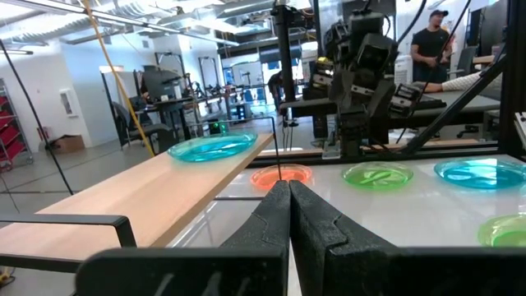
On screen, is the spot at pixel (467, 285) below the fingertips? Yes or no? Yes
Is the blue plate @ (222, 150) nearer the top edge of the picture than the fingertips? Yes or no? Yes
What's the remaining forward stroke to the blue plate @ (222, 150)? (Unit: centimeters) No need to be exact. 32 cm
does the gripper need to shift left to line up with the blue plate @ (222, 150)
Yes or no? Yes
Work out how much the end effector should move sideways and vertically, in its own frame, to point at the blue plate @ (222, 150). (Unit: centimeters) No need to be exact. 8 cm left and 10 cm down
